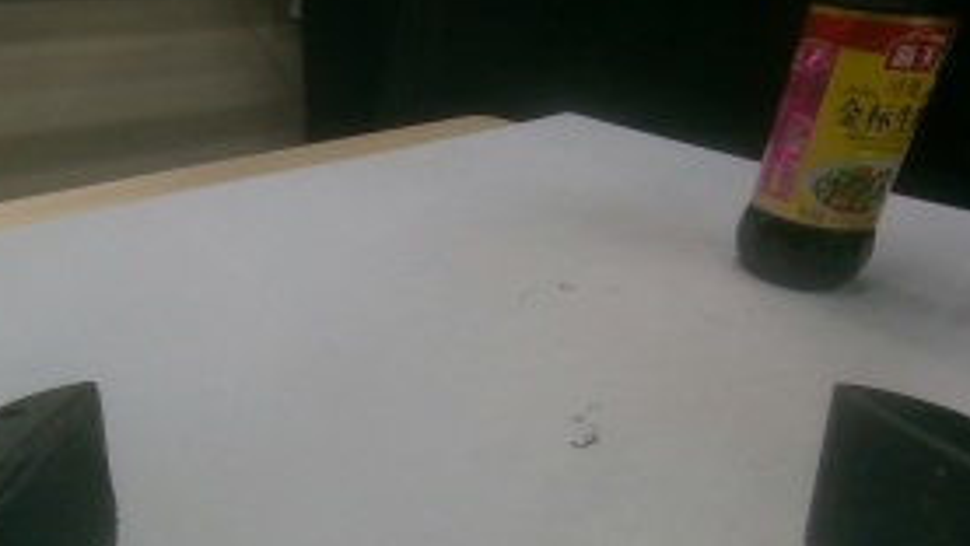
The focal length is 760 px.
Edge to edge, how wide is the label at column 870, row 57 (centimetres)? 6
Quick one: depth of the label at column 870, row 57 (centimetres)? 34
